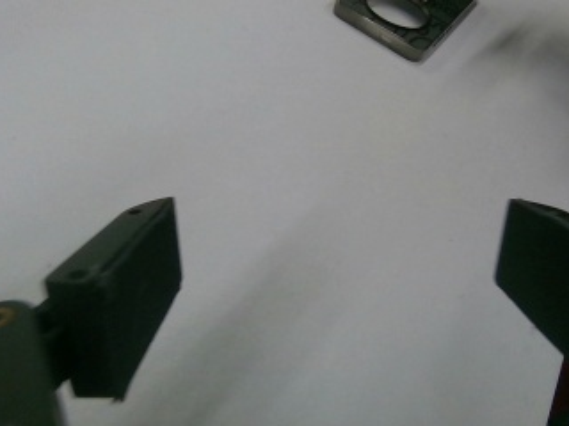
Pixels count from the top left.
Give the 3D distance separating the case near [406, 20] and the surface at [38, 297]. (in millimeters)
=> approx. 312 mm
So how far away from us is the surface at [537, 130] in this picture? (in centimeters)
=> approx. 26.6 cm
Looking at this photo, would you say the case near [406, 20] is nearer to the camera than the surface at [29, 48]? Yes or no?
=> no
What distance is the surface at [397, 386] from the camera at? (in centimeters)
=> approx. 14.9 cm
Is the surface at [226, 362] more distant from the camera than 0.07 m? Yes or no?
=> yes
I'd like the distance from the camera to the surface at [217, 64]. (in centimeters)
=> approx. 23.0 cm
